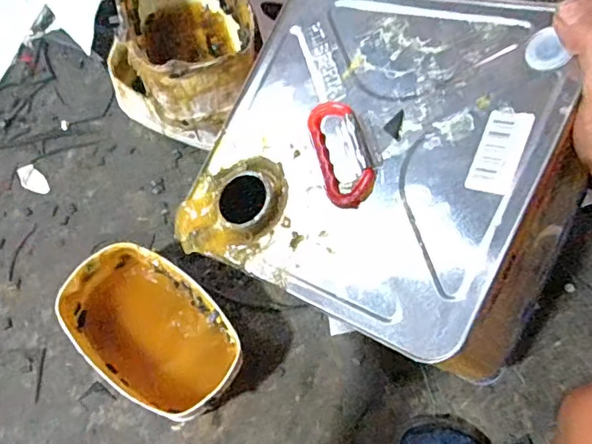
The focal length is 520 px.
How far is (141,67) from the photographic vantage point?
49.0 cm

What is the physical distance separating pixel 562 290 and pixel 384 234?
397 mm

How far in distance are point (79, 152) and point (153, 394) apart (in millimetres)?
333

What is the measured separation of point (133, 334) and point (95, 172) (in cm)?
22.9

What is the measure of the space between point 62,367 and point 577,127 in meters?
0.547

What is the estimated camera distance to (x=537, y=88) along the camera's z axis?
1.082 feet

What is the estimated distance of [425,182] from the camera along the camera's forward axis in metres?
0.346

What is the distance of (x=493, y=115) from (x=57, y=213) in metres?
0.523

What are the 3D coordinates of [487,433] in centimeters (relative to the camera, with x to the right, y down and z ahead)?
(20.7, 23.1, 57.7)

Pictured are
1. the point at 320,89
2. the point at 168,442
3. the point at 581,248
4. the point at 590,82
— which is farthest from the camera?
the point at 581,248

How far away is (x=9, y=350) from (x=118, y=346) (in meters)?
0.129

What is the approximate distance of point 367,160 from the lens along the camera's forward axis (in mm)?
364

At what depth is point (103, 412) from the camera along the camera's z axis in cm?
55.9

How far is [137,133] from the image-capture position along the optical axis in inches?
27.02

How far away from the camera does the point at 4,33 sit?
0.715m

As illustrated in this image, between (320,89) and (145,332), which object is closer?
(320,89)

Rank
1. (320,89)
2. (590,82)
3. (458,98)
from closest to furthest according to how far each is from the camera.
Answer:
(590,82), (458,98), (320,89)

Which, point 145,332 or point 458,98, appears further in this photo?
point 145,332

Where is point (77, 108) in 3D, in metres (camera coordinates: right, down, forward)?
(-0.296, -0.153, 0.688)

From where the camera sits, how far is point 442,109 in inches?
13.95

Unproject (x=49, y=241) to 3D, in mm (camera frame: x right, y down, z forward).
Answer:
(-306, 24, 624)

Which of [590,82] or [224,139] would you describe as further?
[224,139]

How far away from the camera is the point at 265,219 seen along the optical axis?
1.266ft
